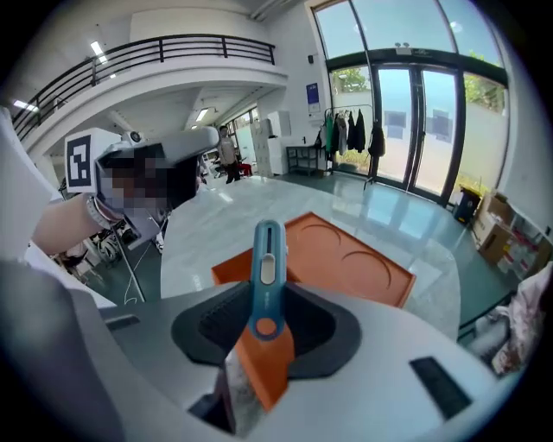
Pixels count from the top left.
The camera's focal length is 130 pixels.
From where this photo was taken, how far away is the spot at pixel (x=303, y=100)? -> Somewhere near 227.7 cm.
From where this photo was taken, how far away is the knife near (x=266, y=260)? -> Somewhere near 10.4 cm.
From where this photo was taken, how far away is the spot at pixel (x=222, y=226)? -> Somewhere near 44.2 cm.
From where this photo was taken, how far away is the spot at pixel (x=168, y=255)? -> Somewhere near 34.8 cm.
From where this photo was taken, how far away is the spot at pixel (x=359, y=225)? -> Somewhere near 33.8 cm.
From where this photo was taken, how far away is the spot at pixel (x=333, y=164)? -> Somewhere near 291.7 cm.
